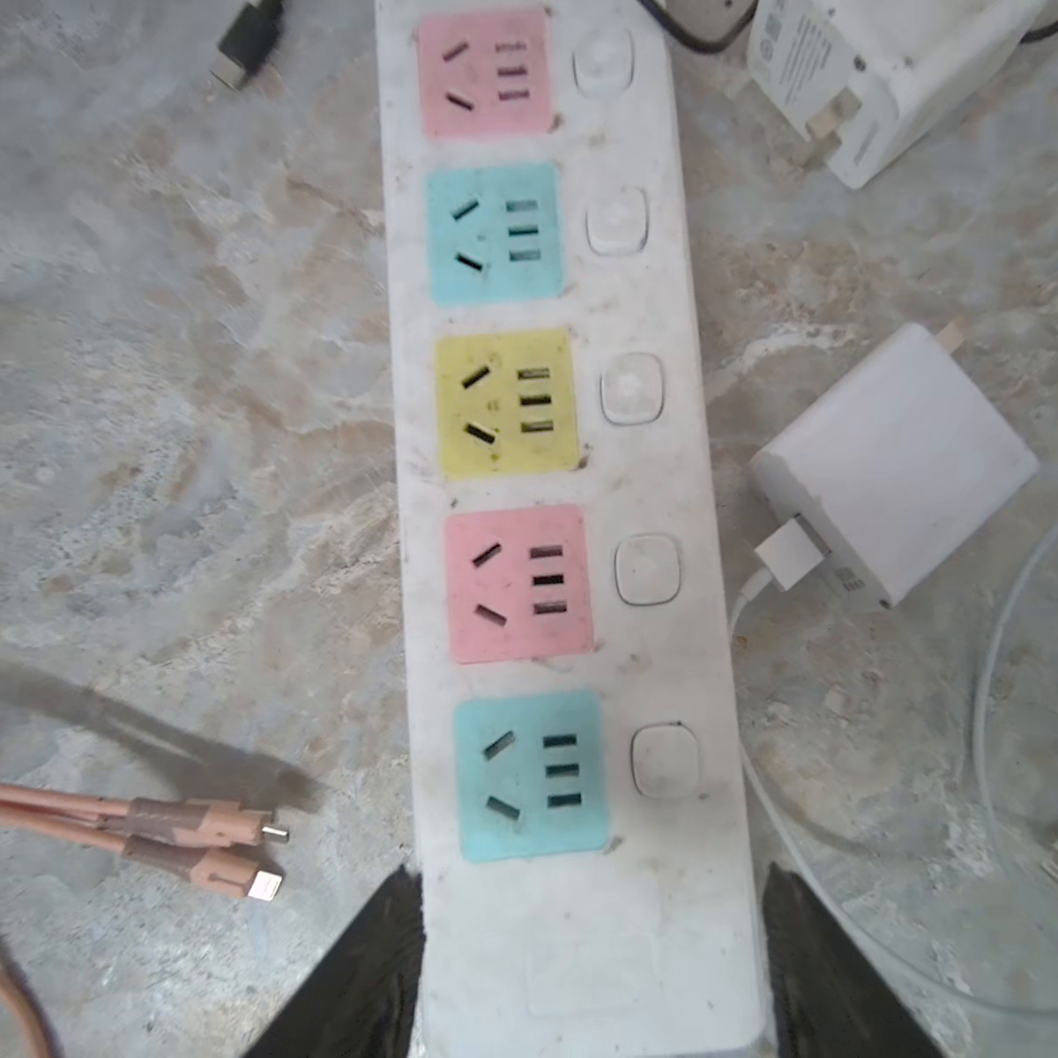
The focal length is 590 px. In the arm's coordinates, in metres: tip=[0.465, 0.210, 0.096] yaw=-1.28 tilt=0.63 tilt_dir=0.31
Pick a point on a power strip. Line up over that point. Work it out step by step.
Power strip: pixel (582, 835)
Spot straight below the gripper: (585, 835)
Error right in the image ~ 0.000 m
Error up in the image ~ 0.000 m
Image right, in the arm's axes = (cos(yaw), sin(yaw)) = (cos(-1.28), sin(-1.28)) = (0.287, -0.958)
Image up, in the arm's axes = (-sin(yaw), cos(yaw)) = (0.958, 0.287)
Move = error right * image right + error up * image up = 0.000 * (0.287, -0.958) + 0.000 * (0.958, 0.287) = (0.000, 0.000) m
New position = tip + move = (0.465, 0.210) + (0.000, 0.000) = (0.465, 0.210) m
Distance to move = sqrt(0.000**2 + 0.000**2) = 0.000 m
Already lined up (within 0.02 m)? 0.000 < 0.02, so yes
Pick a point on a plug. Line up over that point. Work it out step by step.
Plug: pixel (253, 34)
Spot straight below the gripper: (585, 835)
Error right in the image ~ -0.101 m
Error up in the image ~ 0.220 m
Image right, in the arm's axes = (cos(yaw), sin(yaw)) = (cos(-1.28), sin(-1.28)) = (0.287, -0.958)
Image up, in the arm's axes = (-sin(yaw), cos(yaw)) = (0.958, 0.287)
Move = error right * image right + error up * image up = -0.101 * (0.287, -0.958) + 0.220 * (0.958, 0.287) = (0.182, 0.160) m
New position = tip + move = (0.465, 0.210) + (0.182, 0.160) = (0.647, 0.370) m
Distance to move = sqrt(0.182**2 + 0.160**2) = 0.242 m
Already lined up (within 0.02 m)? 0.242 >= 0.02, so no
